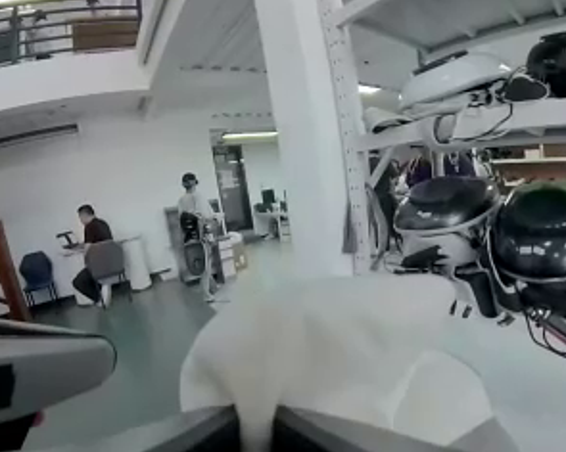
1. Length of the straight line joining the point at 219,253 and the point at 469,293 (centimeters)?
387.6 cm
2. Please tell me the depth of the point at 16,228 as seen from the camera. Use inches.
114.0 in
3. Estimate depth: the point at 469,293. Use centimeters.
66.8 cm
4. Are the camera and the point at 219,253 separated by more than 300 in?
nope
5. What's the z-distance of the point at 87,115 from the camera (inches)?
132.5 in
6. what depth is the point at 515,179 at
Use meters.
4.555 m
